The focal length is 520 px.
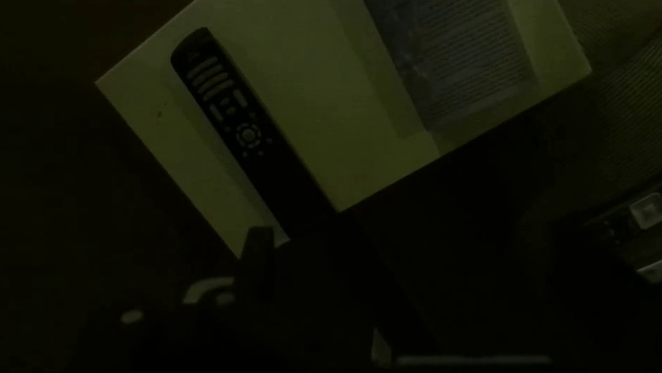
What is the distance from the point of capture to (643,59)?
22.46 inches

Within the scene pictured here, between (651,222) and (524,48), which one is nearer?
(524,48)

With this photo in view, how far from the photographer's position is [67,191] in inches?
22.33

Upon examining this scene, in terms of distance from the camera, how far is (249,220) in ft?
1.897

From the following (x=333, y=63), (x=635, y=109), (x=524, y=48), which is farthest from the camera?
(x=635, y=109)

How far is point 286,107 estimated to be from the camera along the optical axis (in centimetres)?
51.7

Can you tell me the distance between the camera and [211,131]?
0.538 meters

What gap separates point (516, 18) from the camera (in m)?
0.457

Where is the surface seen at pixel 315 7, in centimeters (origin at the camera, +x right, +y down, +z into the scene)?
(-1.5, -16.3, 47.3)

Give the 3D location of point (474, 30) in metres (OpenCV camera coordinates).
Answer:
(0.120, -0.131, 0.439)

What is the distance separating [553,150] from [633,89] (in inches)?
3.98

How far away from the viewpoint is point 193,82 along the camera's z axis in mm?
489

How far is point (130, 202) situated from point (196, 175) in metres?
0.105

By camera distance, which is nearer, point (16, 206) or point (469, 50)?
point (469, 50)

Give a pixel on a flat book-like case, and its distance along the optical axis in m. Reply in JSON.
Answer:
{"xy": [443, 30], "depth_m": 0.443}

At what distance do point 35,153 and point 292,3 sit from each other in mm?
322

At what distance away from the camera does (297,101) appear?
1.684 ft

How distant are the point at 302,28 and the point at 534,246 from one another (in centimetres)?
39.6
